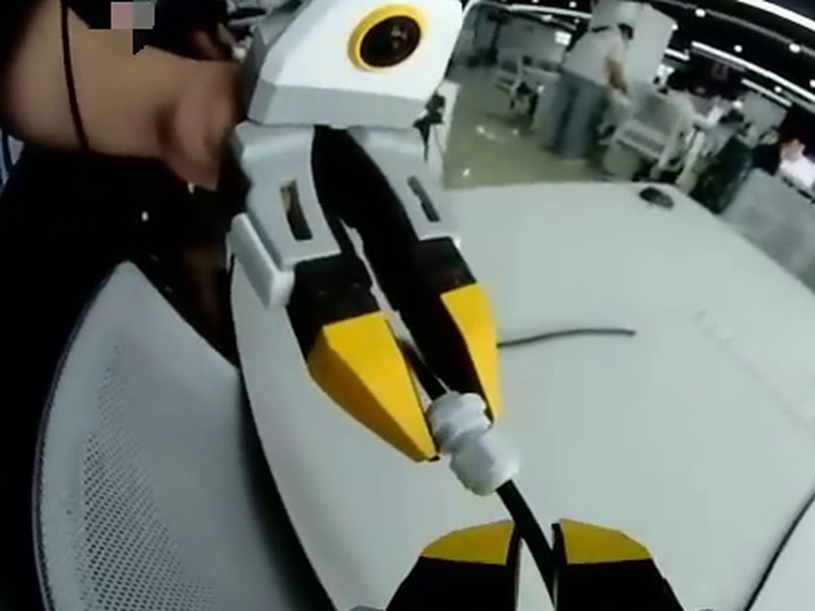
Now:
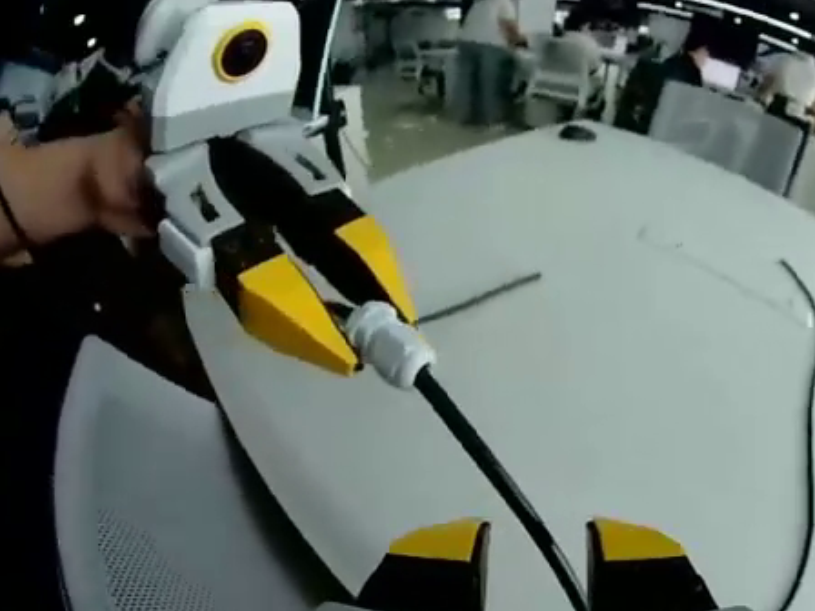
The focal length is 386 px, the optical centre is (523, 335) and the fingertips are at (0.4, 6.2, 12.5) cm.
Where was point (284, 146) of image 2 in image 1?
[400, 162]
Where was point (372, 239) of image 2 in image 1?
[476, 313]
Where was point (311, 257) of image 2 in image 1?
[399, 303]
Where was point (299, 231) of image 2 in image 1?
[396, 276]
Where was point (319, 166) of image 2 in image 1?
[433, 201]
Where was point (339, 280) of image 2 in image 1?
[428, 347]
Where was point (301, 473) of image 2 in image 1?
[312, 487]
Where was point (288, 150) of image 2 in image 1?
[403, 167]
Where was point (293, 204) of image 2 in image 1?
[400, 246]
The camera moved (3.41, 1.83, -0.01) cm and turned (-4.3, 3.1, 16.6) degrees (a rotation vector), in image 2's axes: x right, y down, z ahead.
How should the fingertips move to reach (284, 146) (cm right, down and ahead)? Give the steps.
Match in image 1: (400, 162)
Lens distortion: too large to triangulate
Depth by eye ≈ 13.5 cm
Right of the camera ≈ -10.9 cm
Down from the camera ≈ -8.6 cm
Offset = (right, down, depth) − fingertips = (-10.9, -8.6, 13.5) − (0.4, 6.2, 12.5) = (-11.3, -14.8, 1.0) cm
Between the fingers? no
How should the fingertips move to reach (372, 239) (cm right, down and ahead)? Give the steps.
Match in image 1: (476, 313)
Lens distortion: too large to triangulate
Depth by eye ≈ 13.4 cm
Right of the camera ≈ -5.7 cm
Down from the camera ≈ -3.6 cm
Offset = (right, down, depth) − fingertips = (-5.7, -3.6, 13.4) − (0.4, 6.2, 12.5) = (-6.1, -9.8, 0.9) cm
Between the fingers? no
